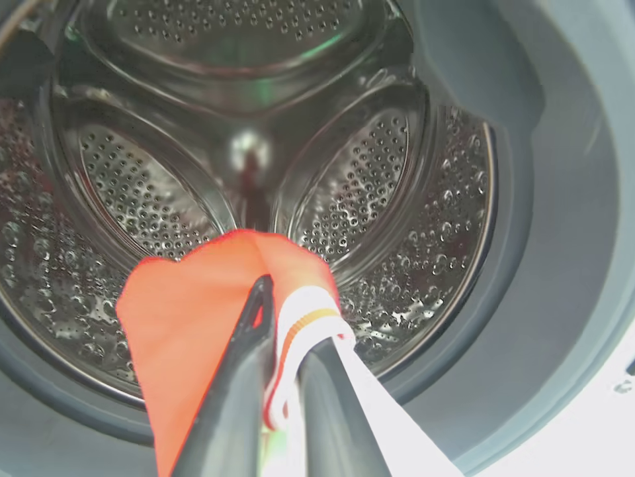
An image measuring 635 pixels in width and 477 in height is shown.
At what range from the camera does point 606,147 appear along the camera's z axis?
0.283 ft

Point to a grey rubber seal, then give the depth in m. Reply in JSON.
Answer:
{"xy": [557, 232], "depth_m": 0.112}

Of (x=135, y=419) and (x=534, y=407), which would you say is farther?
(x=135, y=419)

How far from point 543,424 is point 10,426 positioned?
0.252m

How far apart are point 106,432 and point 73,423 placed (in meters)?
0.021

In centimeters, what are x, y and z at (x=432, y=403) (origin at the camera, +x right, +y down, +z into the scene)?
(5.7, 8.3, 17.1)

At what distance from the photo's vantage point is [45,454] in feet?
0.521

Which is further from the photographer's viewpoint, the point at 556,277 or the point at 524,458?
the point at 524,458

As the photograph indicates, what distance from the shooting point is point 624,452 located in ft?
0.550

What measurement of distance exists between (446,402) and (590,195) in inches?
4.51

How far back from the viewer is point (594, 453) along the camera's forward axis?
170 mm

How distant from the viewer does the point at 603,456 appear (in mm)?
171

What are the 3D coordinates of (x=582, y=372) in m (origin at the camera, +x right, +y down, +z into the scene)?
(0.093, 0.047, 0.121)

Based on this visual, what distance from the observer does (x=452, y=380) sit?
0.542 ft

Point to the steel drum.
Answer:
(141, 193)

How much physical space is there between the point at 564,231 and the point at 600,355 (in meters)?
0.046

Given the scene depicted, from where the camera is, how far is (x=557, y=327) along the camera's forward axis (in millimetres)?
122

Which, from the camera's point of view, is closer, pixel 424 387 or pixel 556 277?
pixel 556 277

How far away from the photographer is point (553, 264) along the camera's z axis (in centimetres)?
11.7

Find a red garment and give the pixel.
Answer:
(194, 311)
